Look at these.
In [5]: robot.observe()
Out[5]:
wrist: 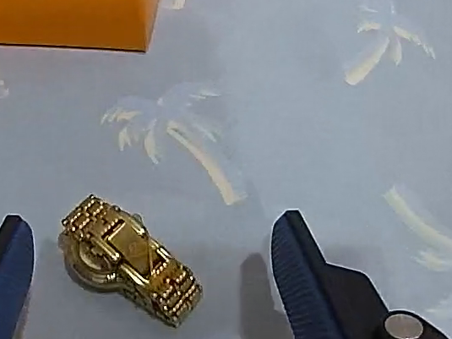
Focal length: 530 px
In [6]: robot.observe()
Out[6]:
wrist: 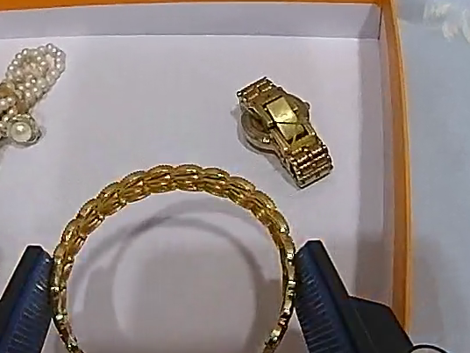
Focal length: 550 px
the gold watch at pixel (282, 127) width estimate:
2.1 cm
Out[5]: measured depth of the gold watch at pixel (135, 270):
12.7 cm
